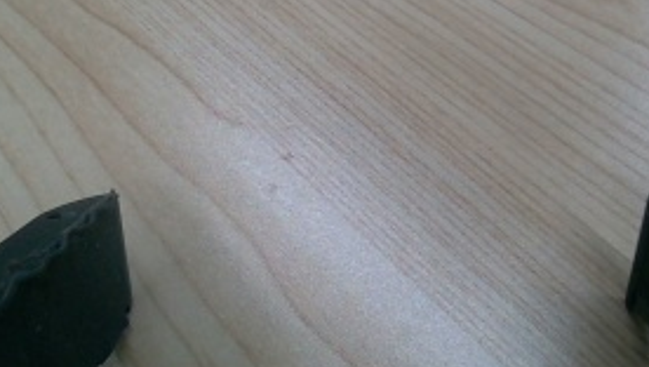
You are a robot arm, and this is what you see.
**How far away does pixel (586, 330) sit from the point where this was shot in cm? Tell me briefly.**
Approximately 9.1 cm.

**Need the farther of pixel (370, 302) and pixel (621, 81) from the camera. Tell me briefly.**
Pixel (621, 81), by depth.

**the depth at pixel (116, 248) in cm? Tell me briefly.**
Pixel (116, 248) sits about 8.0 cm away.

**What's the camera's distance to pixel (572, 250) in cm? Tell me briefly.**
Roughly 9.8 cm from the viewpoint.

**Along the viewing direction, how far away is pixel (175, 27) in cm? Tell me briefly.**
About 12.5 cm.

